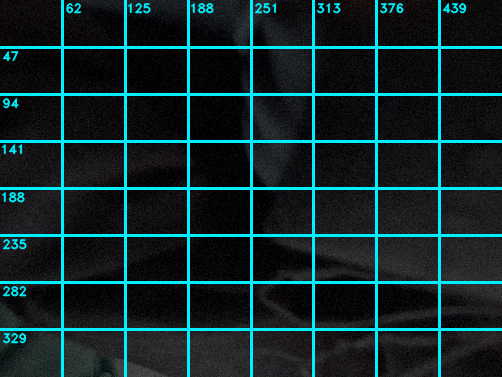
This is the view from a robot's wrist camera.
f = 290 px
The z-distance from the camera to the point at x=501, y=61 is 1.8 in.
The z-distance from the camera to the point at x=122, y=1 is 2.9 in.
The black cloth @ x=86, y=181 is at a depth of 3.0 in.
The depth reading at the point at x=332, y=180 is 2.3 in.
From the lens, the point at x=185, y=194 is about 2.9 in away.
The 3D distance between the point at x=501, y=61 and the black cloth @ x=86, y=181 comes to 3.6 in.
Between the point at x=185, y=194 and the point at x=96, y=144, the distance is 1.2 in.
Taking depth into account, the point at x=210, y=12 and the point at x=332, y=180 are 1.9 in apart.
